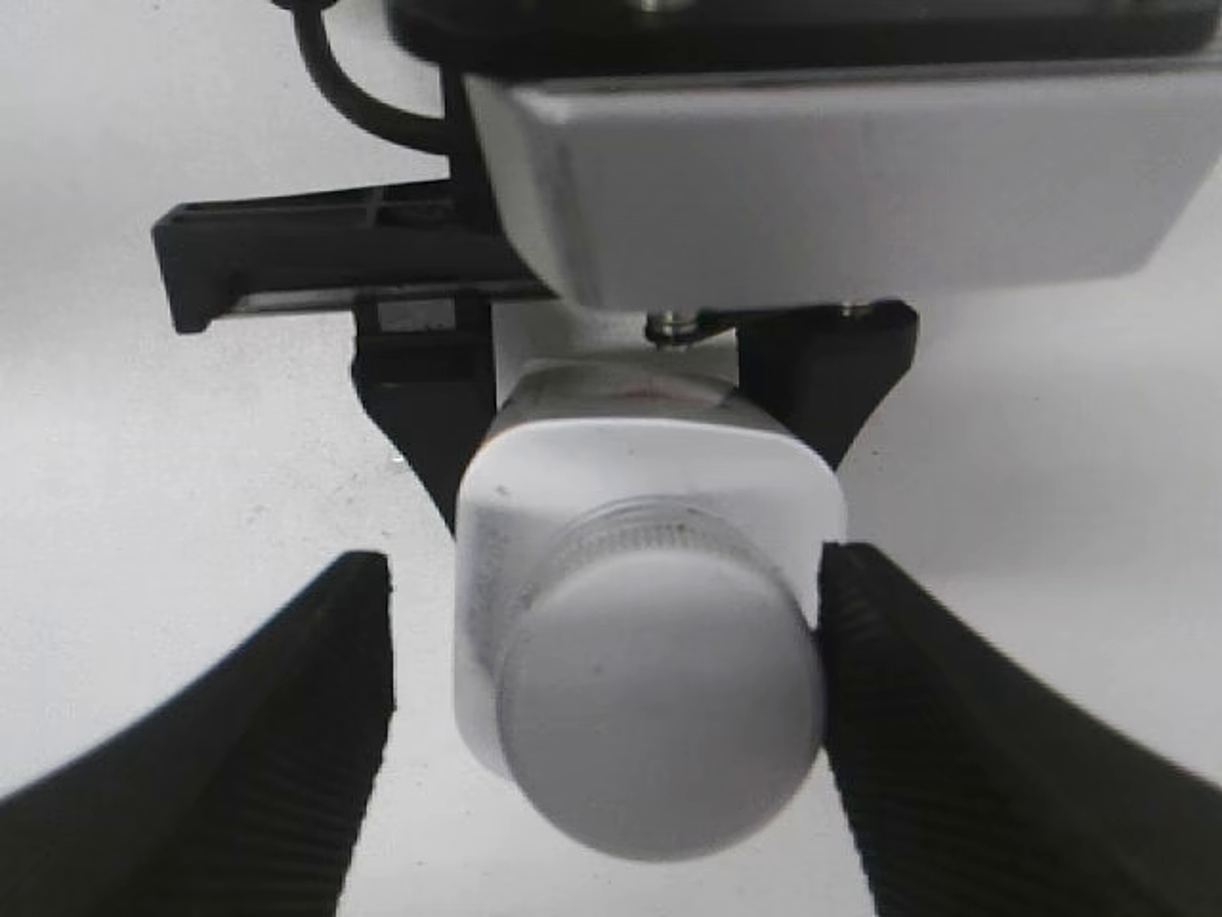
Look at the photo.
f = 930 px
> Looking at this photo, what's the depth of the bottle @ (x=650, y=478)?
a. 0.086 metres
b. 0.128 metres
b
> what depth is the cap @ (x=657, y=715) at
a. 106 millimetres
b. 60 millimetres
a
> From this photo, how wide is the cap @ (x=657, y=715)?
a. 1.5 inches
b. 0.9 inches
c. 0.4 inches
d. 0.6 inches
a
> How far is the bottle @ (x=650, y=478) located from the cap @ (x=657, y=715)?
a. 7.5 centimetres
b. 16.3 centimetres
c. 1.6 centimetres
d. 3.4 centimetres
d
